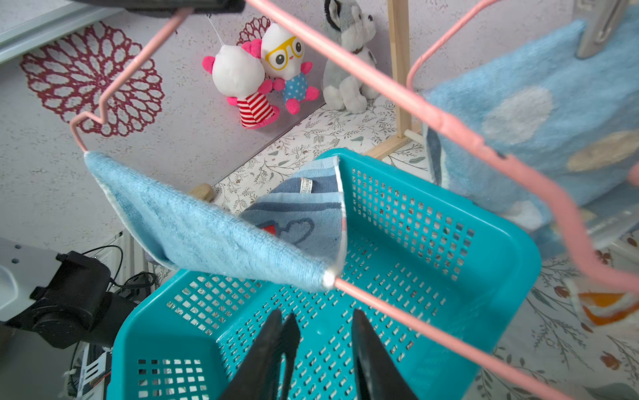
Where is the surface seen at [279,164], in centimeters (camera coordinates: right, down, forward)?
(-9.5, -7.3, 56.0)

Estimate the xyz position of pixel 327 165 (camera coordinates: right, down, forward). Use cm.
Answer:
(1.5, -4.1, 32.0)

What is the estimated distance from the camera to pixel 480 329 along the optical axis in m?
0.15

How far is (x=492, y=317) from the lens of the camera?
0.16 metres

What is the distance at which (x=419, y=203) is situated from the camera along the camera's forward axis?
0.25 meters

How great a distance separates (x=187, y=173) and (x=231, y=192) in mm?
184

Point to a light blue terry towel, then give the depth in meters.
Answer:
(207, 235), 0.187 meters

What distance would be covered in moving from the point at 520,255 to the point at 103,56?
71.9cm

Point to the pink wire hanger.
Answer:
(407, 316)

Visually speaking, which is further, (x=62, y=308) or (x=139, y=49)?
(x=139, y=49)

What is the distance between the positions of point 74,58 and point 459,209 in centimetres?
69.1

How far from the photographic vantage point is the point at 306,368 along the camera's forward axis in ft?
0.85

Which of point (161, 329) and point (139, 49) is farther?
point (139, 49)

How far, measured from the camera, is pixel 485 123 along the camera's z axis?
0.581ft

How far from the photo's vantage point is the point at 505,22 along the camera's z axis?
1.342ft

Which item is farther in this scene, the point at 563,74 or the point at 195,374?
the point at 195,374

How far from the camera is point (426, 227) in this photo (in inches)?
10.12

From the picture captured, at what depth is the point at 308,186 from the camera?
304 mm

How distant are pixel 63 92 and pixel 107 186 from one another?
0.41 meters
